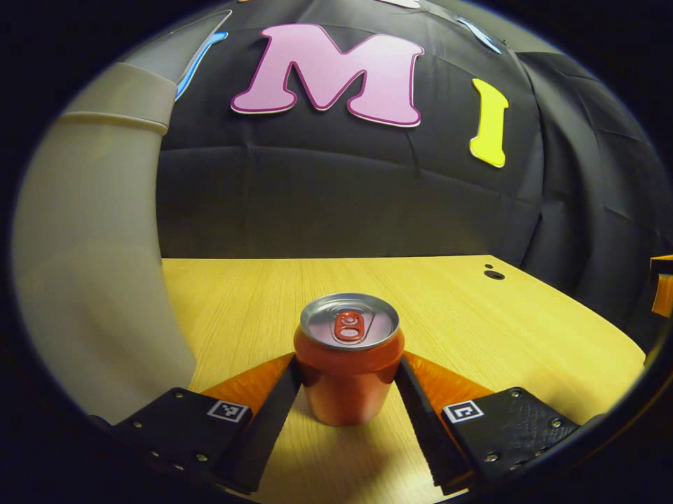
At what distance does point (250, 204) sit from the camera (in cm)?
39.1

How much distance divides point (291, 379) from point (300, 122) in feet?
1.347

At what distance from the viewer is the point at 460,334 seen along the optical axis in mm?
256

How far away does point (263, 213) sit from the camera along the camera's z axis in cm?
40.6

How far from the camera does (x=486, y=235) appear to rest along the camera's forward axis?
527mm

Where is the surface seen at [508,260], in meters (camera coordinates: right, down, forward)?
(0.583, 0.028, 0.599)

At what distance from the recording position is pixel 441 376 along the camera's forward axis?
0.316 feet

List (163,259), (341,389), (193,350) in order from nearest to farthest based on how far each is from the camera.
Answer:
1. (341,389)
2. (193,350)
3. (163,259)

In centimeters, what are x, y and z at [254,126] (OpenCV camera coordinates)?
(-14.7, -25.1, 31.7)

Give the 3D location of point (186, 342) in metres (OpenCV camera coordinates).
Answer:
(-0.163, 0.108, 0.183)

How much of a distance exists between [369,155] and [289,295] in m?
0.317

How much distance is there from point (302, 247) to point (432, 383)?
39.6 cm

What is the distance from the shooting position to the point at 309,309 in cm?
12.2

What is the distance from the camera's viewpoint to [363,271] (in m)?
0.440

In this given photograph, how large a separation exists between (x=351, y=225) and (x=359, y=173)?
121 mm

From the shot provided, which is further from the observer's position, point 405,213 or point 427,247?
point 427,247

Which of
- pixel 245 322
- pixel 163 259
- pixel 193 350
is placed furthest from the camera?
pixel 163 259

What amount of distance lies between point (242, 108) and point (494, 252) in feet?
2.511

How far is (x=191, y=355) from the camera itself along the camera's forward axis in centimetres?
18.0

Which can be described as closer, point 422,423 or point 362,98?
point 422,423

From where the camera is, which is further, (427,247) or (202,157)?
(427,247)

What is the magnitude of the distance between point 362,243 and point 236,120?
383 millimetres

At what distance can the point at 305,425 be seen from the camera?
0.134 m
